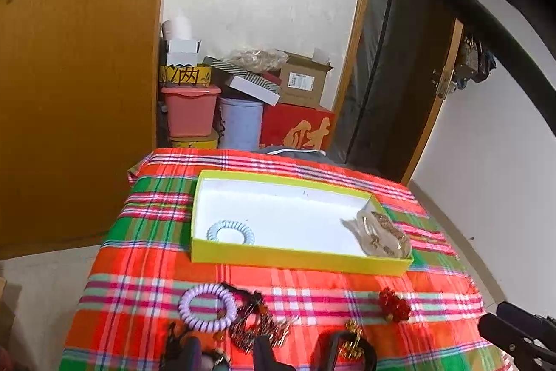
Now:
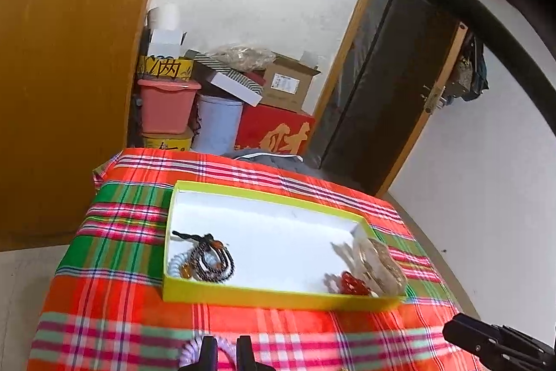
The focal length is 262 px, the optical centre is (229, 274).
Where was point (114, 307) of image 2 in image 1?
[151, 268]
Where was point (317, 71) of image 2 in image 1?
[330, 67]
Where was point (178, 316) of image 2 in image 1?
[204, 274]
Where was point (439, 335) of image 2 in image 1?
[453, 303]
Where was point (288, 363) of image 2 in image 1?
[299, 312]
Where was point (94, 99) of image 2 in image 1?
[122, 108]
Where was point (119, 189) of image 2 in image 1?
[153, 181]
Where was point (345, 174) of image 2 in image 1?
[371, 167]
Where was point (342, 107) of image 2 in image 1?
[361, 100]
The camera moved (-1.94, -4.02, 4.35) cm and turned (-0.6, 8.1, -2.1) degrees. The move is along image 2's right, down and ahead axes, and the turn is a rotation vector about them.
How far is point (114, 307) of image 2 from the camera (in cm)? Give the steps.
Same point in image 1: (151, 268)
Lens distortion: too large to triangulate
Depth by eye ≈ 20.5 cm
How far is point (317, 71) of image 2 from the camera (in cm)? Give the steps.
Same point in image 1: (330, 67)
Lens distortion: too large to triangulate
Depth by eye ≈ 86.3 cm
